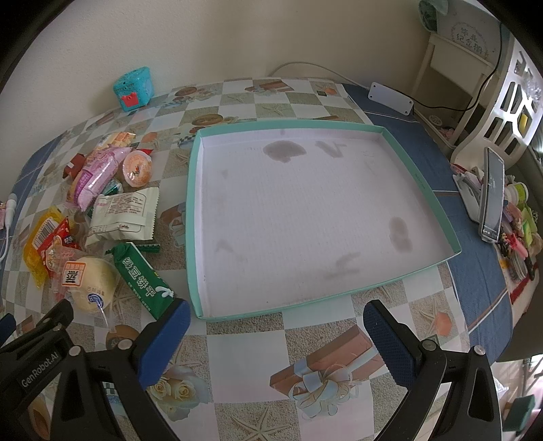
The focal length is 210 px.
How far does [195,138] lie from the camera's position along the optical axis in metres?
0.22

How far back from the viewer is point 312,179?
9.32 inches

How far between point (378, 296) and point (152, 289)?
19.7 cm

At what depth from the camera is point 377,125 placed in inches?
12.85

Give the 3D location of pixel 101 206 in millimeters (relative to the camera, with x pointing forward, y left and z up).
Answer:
(159, 180, 34)

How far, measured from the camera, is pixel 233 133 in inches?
9.75

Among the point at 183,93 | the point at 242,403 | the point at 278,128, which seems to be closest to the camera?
the point at 242,403

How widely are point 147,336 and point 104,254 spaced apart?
0.16 meters

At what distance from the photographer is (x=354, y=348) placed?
0.15m

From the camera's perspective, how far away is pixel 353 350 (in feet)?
0.50

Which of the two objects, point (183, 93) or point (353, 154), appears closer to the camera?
point (353, 154)

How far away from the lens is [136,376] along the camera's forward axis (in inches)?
1.84

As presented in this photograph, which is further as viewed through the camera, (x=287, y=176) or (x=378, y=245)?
(x=287, y=176)

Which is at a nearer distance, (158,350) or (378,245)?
(158,350)

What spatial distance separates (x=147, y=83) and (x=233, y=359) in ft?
1.77

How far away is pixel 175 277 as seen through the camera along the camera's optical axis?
6.91 inches

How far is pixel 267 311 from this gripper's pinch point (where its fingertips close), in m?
0.04

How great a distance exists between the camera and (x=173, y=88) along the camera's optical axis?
0.37m

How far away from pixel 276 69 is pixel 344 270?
1.591 ft

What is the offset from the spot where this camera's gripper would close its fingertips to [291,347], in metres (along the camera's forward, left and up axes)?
(0.025, -0.012, -0.052)

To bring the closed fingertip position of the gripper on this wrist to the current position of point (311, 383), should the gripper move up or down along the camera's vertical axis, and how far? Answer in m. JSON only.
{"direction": "down", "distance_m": 0.080}

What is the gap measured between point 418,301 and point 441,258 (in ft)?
0.24

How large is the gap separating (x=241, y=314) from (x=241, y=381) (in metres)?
0.06

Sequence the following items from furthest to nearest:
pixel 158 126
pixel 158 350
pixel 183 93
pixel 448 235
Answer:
pixel 183 93, pixel 158 126, pixel 448 235, pixel 158 350

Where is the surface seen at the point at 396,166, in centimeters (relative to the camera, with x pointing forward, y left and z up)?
(26.7, -18.6, 11.2)

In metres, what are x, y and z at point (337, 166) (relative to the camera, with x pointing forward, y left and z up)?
(0.251, -0.080, 0.094)

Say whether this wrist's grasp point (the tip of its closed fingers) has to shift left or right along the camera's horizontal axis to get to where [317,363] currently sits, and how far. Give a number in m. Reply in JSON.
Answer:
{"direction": "right", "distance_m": 0.034}
